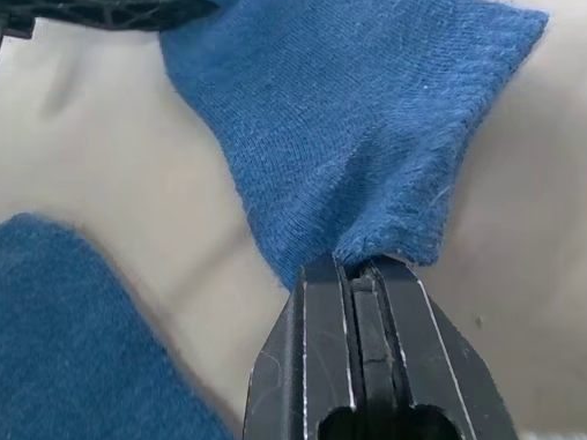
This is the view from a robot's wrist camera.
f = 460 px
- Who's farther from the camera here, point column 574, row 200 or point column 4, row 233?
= point column 4, row 233
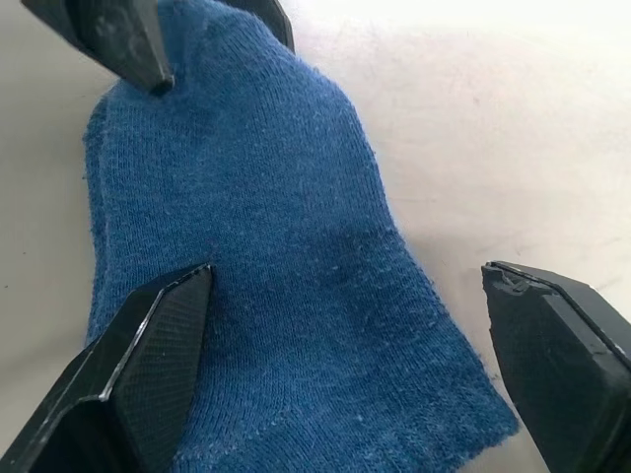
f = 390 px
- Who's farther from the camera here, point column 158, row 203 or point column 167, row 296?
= point column 158, row 203
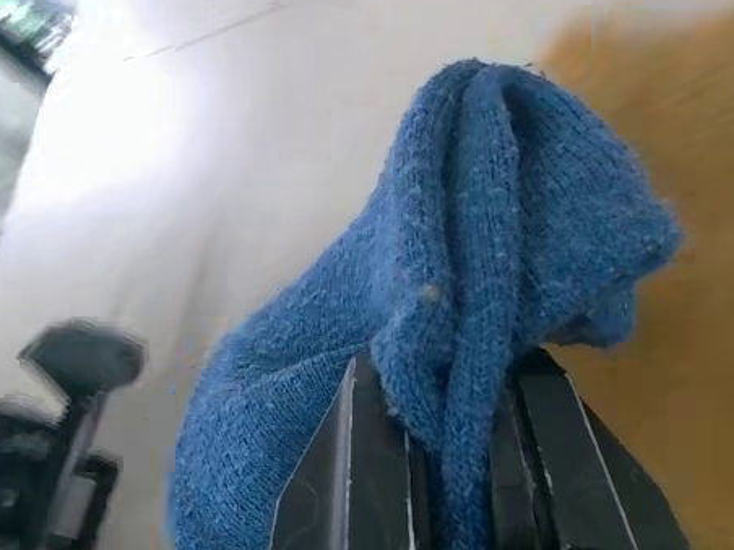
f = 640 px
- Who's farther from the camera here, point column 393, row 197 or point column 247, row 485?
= point column 247, row 485
